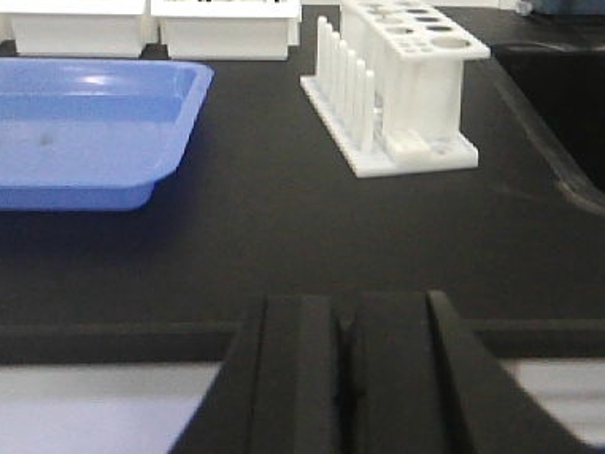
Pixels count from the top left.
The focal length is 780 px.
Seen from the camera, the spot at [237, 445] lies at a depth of 3.4 inches.
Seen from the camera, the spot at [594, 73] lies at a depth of 35.7 inches.
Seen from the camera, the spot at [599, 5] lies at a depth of 38.2 inches.
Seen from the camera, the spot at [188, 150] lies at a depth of 24.9 inches.
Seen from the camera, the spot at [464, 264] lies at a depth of 19.0 inches.
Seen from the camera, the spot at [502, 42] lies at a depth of 36.2 inches.
